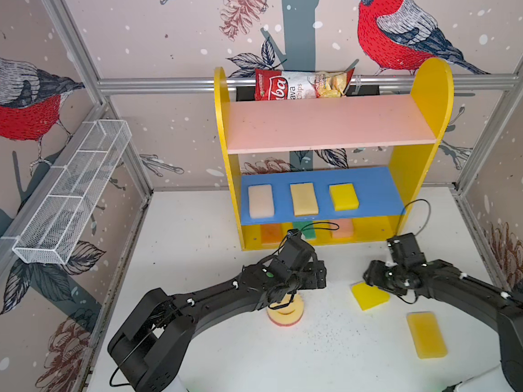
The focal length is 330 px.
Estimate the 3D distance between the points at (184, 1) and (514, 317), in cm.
94.9
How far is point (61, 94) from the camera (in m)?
0.84
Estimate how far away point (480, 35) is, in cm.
87.4
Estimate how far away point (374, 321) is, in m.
0.91
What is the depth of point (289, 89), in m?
0.88
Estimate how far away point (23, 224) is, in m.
0.67
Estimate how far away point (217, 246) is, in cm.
107.0
